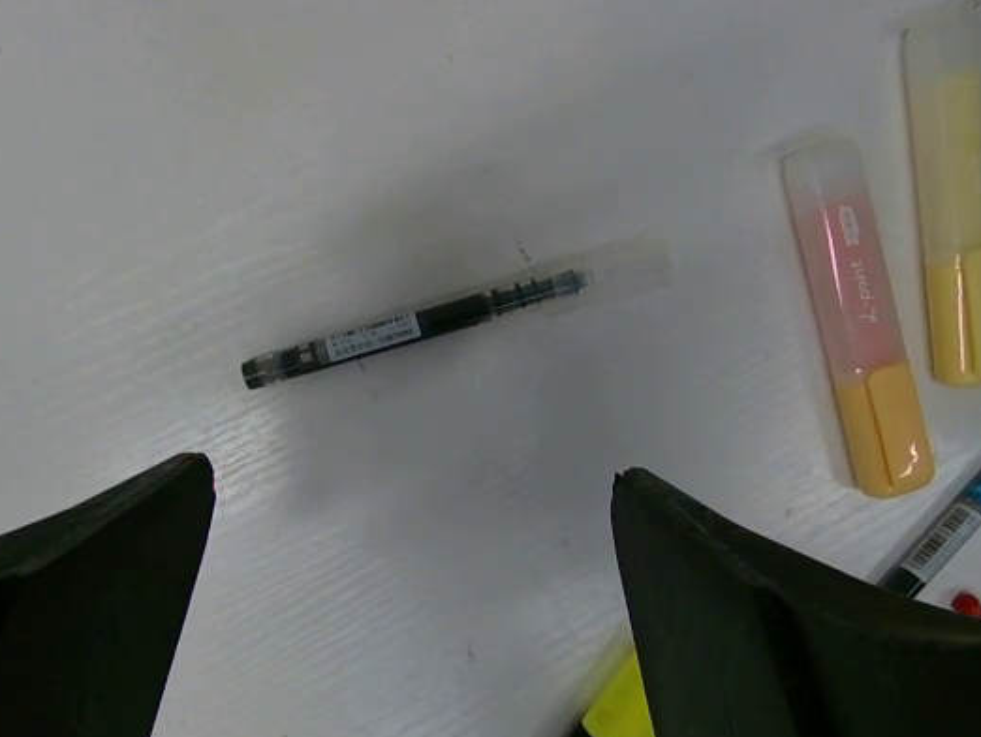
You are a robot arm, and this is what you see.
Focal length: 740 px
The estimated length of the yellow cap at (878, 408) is 4 centimetres.
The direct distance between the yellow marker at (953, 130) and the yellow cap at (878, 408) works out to 9 centimetres.
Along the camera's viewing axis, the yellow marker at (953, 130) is 23 centimetres out.
